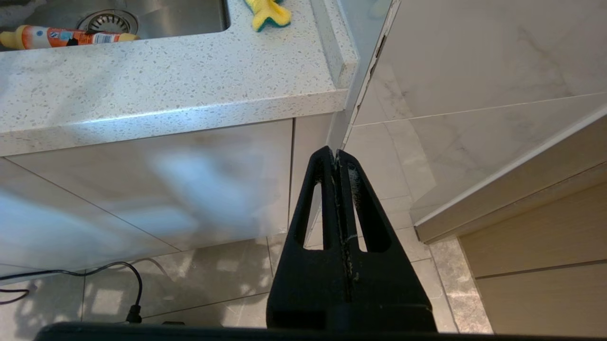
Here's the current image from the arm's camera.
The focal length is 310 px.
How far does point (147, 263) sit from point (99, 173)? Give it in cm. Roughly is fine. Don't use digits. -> Seventy-six centimetres
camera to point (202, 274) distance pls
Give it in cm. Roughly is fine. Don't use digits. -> One hundred five centimetres
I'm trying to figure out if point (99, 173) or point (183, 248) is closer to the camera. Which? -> Point (99, 173)
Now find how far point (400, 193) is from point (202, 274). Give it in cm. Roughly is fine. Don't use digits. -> Seventy-three centimetres
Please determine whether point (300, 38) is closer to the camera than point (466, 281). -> Yes
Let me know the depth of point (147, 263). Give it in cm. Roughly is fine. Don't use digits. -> One hundred six centimetres
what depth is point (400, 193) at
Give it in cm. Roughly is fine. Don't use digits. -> Seventy-one centimetres
